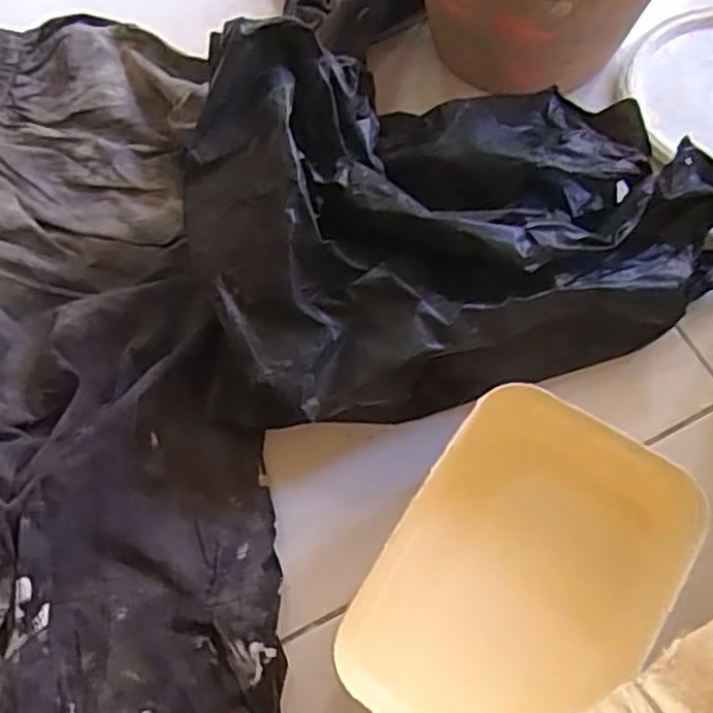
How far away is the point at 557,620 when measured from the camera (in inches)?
16.65

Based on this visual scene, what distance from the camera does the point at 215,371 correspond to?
0.47 metres

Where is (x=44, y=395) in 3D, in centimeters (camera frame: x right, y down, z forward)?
(-21.0, 2.6, 48.4)

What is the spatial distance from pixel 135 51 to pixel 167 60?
3.3 cm

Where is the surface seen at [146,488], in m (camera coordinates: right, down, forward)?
(-0.138, 0.087, 0.474)

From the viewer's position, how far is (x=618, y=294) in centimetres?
46.6

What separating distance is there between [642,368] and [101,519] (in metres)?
0.38

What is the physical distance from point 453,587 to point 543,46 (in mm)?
385

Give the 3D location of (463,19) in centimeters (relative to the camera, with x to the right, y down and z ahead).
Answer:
(7.7, -24.4, 53.0)

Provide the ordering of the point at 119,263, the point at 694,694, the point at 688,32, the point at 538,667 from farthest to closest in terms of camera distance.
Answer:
1. the point at 688,32
2. the point at 119,263
3. the point at 538,667
4. the point at 694,694

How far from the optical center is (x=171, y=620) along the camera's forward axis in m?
0.44

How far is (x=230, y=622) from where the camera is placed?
433 mm

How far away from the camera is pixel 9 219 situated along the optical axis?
1.839 feet

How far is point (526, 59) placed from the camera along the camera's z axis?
559 millimetres

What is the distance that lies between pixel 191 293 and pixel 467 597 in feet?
0.87

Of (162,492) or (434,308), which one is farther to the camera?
(162,492)

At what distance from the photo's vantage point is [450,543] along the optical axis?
0.44 meters

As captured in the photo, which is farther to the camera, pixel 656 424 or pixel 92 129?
pixel 92 129

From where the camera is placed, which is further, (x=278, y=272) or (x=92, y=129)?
(x=92, y=129)

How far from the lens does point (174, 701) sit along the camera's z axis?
416 mm

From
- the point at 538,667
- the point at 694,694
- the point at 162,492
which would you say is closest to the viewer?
the point at 694,694

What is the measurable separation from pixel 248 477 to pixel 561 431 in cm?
20.4
